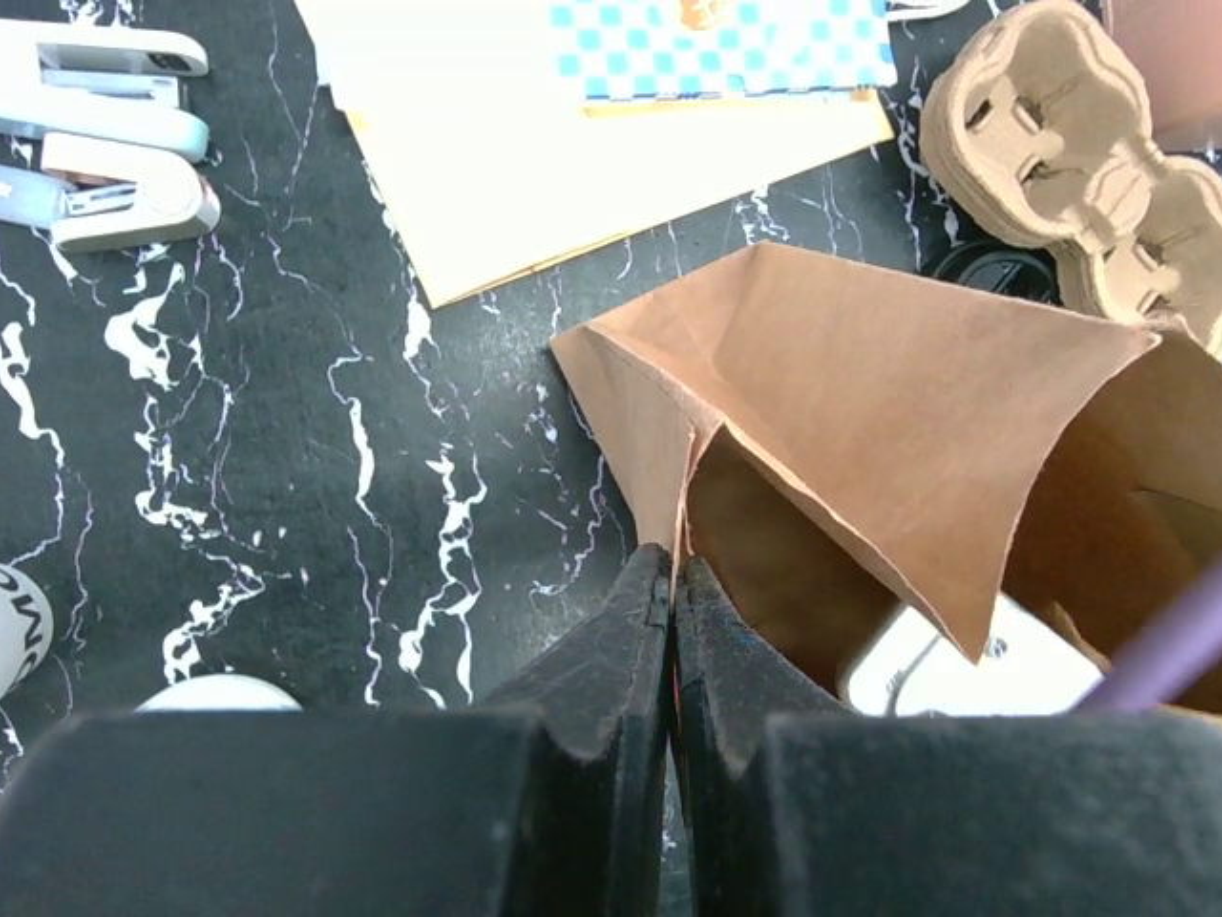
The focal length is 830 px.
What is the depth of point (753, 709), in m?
0.077
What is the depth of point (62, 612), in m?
0.382
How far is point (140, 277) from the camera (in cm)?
38.2
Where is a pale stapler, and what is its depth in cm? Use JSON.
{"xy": [149, 201], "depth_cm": 35.7}
